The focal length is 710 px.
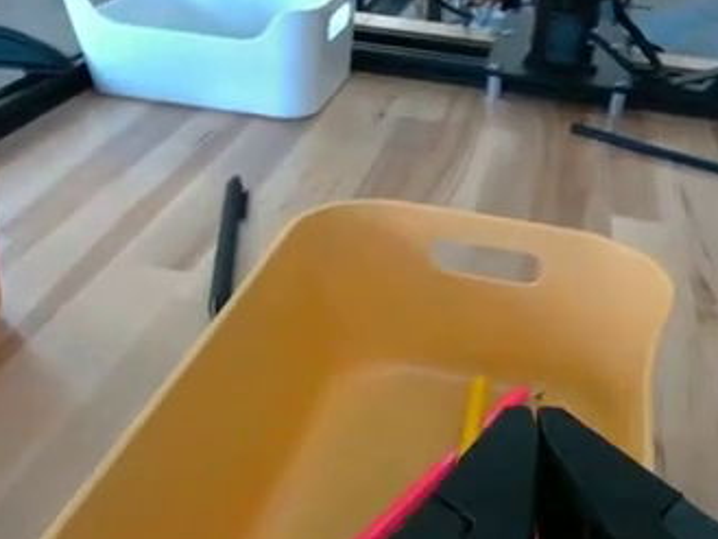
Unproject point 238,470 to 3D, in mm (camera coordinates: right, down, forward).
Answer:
(-38, 66, 236)

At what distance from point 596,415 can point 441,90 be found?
0.400m

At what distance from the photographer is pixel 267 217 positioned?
43.5 cm

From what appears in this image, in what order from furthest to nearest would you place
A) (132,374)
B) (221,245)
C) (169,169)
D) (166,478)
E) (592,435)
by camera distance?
(169,169) → (221,245) → (132,374) → (166,478) → (592,435)

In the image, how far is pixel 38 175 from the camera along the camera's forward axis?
0.477 meters

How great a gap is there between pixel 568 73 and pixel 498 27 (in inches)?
4.66

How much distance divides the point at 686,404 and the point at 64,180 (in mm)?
385

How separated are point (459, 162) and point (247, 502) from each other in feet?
1.054

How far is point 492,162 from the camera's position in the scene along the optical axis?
0.503 meters

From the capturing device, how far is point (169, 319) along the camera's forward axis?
0.354 m

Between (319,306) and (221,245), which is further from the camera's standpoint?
(221,245)

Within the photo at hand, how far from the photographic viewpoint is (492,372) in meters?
0.301

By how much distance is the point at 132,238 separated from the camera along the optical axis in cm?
41.5

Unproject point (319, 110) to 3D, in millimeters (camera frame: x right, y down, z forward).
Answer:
(-28, -123, 573)

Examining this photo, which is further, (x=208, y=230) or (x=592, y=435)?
(x=208, y=230)

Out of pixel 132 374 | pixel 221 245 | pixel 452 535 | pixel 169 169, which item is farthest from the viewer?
pixel 169 169

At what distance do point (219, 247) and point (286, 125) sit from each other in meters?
0.178

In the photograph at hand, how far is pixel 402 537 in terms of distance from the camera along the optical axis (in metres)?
0.064

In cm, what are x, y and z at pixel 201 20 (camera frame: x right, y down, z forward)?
(-13.2, -21.4, 66.1)

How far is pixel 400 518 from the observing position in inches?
9.78

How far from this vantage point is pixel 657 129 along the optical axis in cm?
55.7

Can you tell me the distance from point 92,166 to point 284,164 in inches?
4.65

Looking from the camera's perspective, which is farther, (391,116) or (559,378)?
(391,116)
